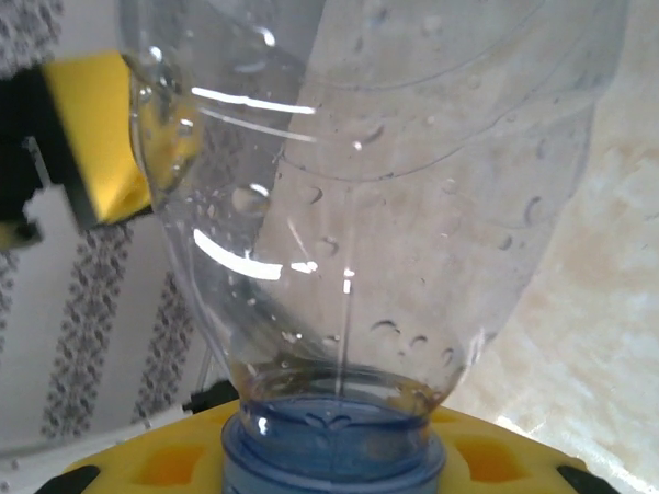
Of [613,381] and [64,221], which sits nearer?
[613,381]

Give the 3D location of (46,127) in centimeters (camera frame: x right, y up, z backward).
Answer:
(-10.0, 4.2, -15.2)

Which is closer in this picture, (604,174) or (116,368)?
(604,174)

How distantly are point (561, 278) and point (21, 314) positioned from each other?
25.67 inches

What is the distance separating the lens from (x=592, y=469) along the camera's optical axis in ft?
0.924

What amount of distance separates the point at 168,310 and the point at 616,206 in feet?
2.069

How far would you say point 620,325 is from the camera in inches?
11.13

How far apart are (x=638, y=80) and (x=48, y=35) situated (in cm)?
60.6

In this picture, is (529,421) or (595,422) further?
(529,421)

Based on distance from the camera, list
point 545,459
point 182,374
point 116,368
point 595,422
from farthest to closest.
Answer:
point 182,374 > point 116,368 > point 595,422 > point 545,459

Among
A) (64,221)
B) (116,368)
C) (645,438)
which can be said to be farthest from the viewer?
(116,368)

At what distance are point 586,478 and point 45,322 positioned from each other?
0.700m

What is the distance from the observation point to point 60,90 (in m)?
0.146

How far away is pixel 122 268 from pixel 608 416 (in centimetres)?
61.8

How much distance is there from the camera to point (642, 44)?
0.298m

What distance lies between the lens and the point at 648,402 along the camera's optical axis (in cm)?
26.5

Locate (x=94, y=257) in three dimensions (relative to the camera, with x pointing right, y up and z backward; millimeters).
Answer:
(-338, -16, -615)

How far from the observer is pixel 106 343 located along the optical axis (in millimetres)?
662

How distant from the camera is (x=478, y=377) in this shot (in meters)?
0.355

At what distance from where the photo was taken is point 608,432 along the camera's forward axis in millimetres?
278

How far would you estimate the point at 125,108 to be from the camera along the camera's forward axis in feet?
0.468

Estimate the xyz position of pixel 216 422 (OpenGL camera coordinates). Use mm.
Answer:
(-22, -34, -82)

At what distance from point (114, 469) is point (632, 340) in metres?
0.314
